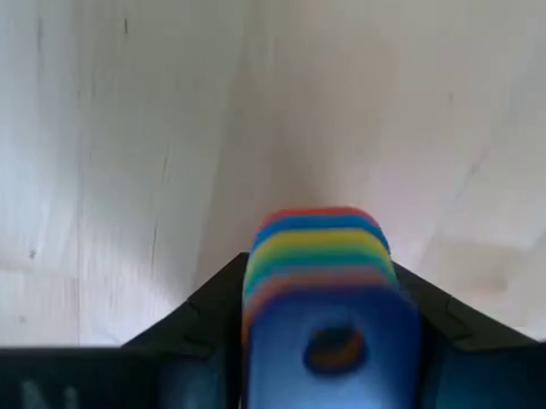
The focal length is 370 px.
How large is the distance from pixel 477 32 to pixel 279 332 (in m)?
0.10

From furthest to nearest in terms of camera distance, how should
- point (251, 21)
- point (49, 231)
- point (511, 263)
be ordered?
1. point (511, 263)
2. point (49, 231)
3. point (251, 21)

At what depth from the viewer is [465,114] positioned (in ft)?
0.40

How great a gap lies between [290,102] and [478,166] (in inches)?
2.85

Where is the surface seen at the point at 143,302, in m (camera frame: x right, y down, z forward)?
(-0.052, 0.040, 0.149)

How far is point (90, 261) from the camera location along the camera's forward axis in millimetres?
137

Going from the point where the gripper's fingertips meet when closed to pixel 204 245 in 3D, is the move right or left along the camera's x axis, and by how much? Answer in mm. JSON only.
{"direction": "left", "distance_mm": 36}

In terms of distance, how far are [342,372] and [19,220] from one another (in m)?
0.12

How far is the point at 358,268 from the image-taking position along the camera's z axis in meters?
0.07

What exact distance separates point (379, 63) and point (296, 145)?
0.04 m

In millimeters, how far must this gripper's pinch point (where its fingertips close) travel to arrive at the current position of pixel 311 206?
30

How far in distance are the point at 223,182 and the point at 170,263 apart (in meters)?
0.04

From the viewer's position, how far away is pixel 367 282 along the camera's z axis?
6.9 centimetres

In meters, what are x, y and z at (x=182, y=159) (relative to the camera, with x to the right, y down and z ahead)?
(-0.030, -0.015, 0.120)

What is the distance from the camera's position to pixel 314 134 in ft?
0.39

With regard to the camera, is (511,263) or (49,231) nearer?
(49,231)

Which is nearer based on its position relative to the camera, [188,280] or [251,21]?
[251,21]

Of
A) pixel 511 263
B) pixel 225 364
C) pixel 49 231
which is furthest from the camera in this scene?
pixel 511 263

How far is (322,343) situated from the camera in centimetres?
6.7

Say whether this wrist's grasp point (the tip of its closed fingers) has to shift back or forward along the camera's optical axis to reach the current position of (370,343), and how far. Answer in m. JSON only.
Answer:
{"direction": "back", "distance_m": 0.043}

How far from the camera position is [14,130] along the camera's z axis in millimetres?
111

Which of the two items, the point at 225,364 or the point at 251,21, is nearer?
the point at 225,364

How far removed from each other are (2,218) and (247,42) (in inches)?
4.00

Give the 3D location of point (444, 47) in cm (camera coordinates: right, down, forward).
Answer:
(5.2, -4.8, 11.0)

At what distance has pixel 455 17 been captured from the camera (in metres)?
0.11

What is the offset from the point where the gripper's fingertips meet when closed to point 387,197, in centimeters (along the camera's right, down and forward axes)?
(3.1, -2.1, 2.5)

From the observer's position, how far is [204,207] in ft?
0.43
